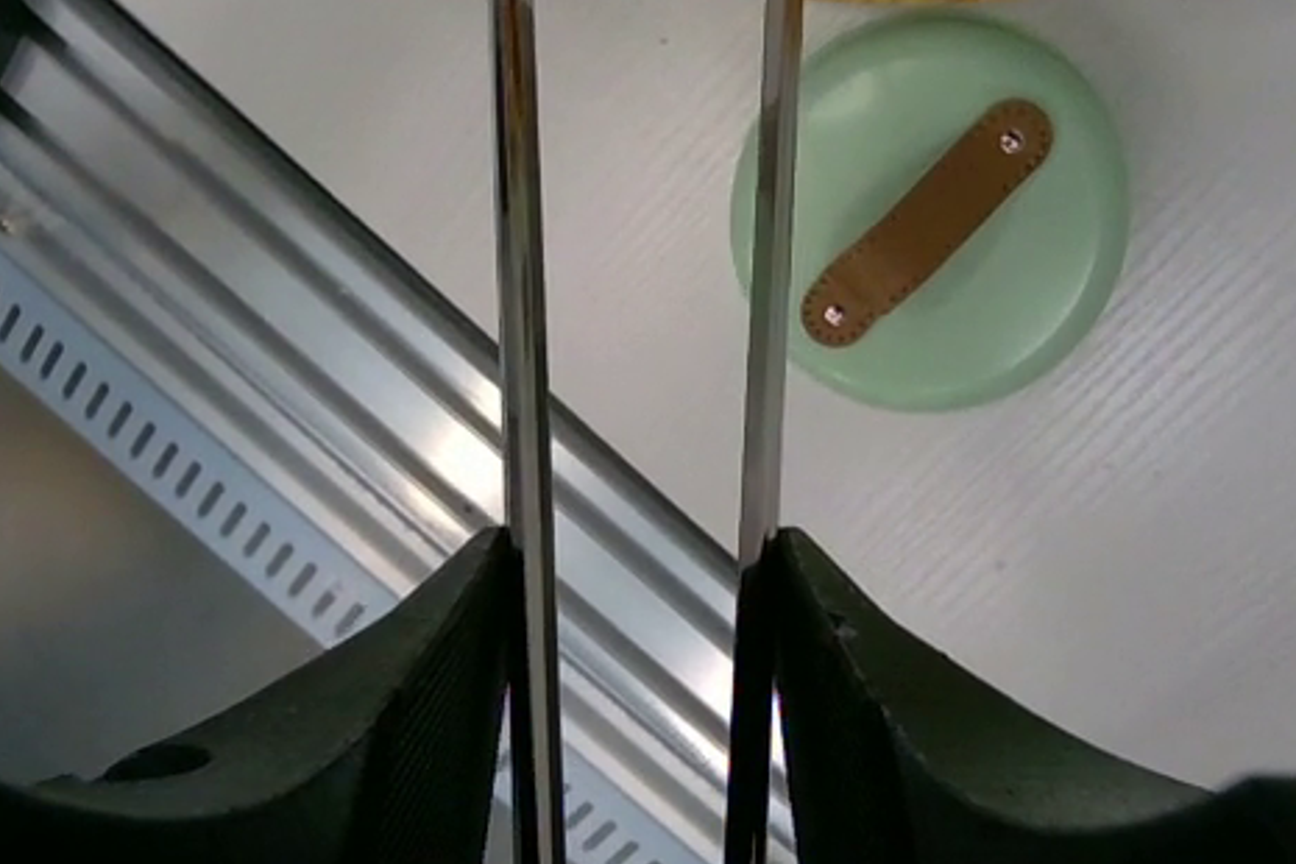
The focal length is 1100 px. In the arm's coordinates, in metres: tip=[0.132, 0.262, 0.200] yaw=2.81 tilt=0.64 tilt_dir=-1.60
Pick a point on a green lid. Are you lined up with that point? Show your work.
Green lid: at (893, 90)
Spot straight below the gripper: (778, 311)
Error right in the picture ≈ 0.029 m
Error up in the picture ≈ 0.061 m
Picture right, in the arm's axes = (cos(yaw), sin(yaw)) = (cos(2.81), sin(2.81)) = (-0.946, 0.326)
Picture up, in the arm's axes = (-sin(yaw), cos(yaw)) = (-0.326, -0.946)
Move = error right × picture right + error up × picture up = 0.029 × (-0.946, 0.326) + 0.061 × (-0.326, -0.946) = (-0.047, -0.048) m
Target = tip + move = (0.132, 0.262) + (-0.047, -0.048) = (0.085, 0.214) m
Length of the move = √((-0.047)² + (-0.048)²) = 0.067 m
Lined up (within 0.02 m)? 0.067 ≥ 0.02, so no
